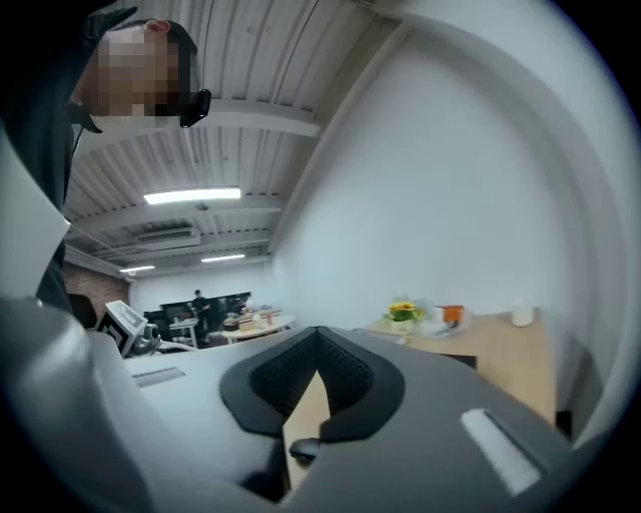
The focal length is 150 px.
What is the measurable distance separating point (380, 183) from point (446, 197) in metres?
0.454

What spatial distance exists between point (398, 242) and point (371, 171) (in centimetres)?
56.4

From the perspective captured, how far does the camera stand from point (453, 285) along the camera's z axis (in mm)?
645

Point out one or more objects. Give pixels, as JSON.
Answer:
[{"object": "handset", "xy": [305, 452]}]

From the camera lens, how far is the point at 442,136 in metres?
0.581

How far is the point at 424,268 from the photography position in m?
0.776

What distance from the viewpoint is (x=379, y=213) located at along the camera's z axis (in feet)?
3.281

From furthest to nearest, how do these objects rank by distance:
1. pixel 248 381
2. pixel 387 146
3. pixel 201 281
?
pixel 201 281 > pixel 387 146 > pixel 248 381

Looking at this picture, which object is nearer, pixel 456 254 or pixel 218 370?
pixel 218 370

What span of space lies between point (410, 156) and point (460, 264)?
0.689 metres

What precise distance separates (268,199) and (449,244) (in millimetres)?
2692

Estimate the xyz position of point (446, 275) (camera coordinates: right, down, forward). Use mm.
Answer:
(667, 108, 674)

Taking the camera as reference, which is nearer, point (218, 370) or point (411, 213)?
point (218, 370)

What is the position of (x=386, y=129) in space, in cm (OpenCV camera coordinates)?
(45.7, -89.0, 84.7)

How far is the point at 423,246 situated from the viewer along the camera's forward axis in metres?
0.774

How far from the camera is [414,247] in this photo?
82.0 cm

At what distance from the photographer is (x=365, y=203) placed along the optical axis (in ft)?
3.583

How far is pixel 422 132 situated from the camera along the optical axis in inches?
26.08
